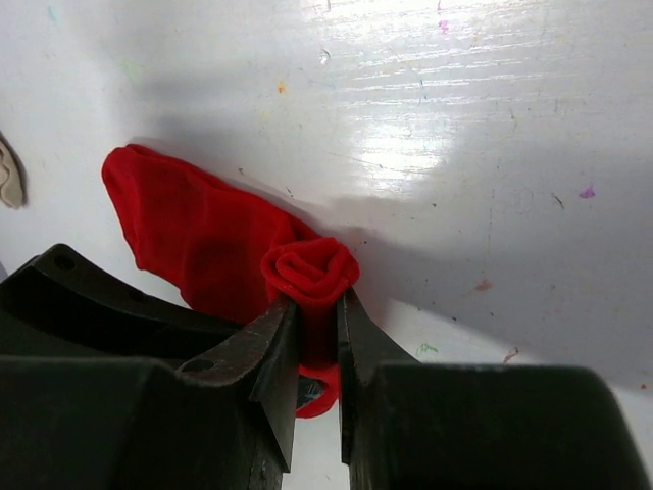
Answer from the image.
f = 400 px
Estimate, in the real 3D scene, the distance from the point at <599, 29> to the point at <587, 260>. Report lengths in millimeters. 56
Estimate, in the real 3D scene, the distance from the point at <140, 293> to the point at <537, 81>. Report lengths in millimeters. 166
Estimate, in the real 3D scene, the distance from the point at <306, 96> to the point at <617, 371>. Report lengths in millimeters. 126
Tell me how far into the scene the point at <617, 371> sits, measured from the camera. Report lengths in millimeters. 115
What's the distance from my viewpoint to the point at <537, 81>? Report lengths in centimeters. 9.3
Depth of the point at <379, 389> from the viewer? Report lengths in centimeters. 3.3
